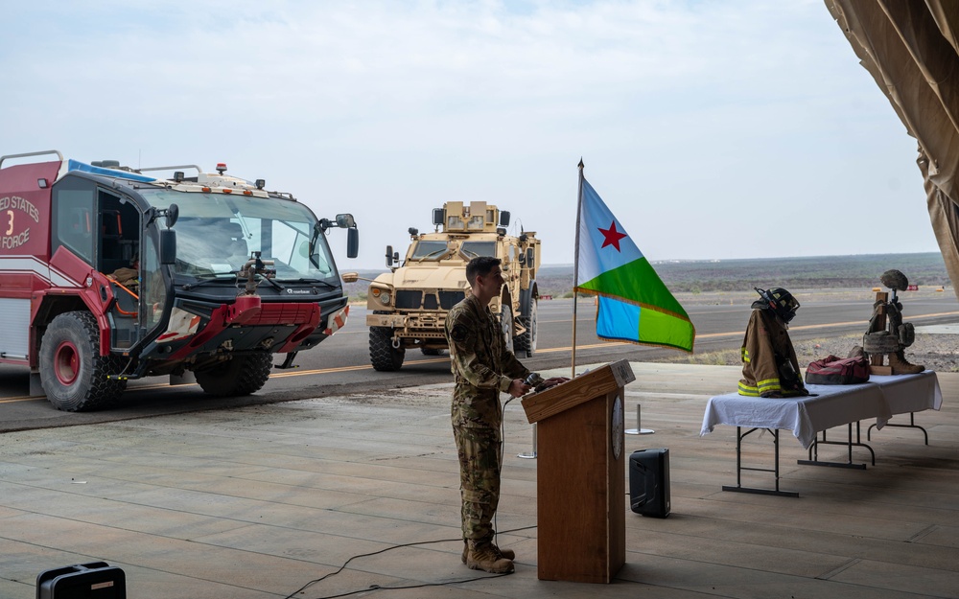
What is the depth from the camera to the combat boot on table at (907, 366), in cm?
987.5
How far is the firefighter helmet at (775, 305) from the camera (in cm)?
813.3
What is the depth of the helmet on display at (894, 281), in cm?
1005.5
